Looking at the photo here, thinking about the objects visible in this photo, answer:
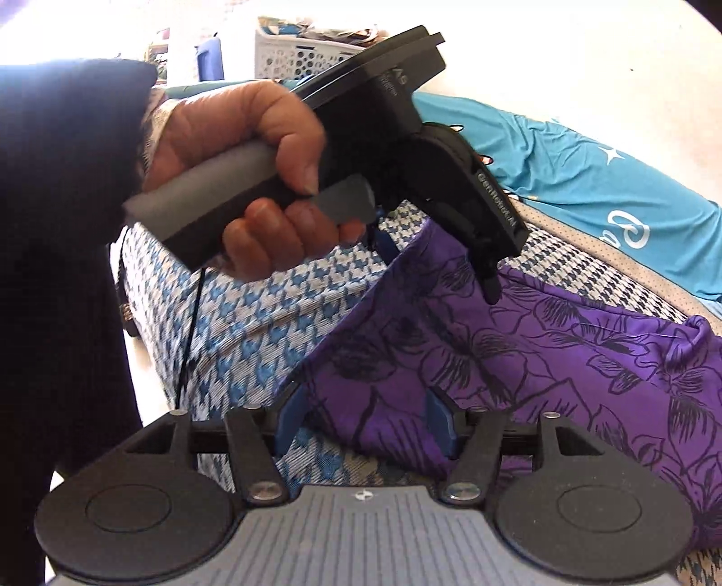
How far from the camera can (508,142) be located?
19.97 inches

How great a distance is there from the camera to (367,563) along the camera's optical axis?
39mm

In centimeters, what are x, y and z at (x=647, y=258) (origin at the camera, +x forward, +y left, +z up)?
(36.8, -43.8, 7.8)

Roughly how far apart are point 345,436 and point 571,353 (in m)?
0.17

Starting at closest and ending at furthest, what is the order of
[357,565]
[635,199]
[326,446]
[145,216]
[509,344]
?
[357,565], [145,216], [326,446], [509,344], [635,199]

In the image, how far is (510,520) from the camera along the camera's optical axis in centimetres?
4.5

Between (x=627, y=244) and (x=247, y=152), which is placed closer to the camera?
(x=247, y=152)

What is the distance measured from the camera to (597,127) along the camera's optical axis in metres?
0.44

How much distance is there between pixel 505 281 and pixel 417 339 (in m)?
0.13

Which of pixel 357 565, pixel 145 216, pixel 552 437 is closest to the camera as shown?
pixel 357 565

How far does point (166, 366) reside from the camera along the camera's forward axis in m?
0.23

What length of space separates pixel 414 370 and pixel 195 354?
15.0 centimetres

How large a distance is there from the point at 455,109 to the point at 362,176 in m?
0.55

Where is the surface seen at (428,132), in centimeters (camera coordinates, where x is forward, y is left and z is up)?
(15.6, -3.5, 9.3)

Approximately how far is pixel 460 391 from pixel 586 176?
18.37 inches

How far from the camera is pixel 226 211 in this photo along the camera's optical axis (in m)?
0.14

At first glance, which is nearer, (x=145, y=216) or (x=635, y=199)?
(x=145, y=216)

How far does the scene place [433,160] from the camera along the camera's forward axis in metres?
0.16

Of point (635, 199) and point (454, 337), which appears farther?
point (635, 199)

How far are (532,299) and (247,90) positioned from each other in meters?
0.27

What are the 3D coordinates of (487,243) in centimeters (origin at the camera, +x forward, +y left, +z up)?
(17.9, -7.2, 3.8)

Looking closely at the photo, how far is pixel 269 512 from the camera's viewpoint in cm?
4.9

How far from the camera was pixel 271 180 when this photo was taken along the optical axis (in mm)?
143
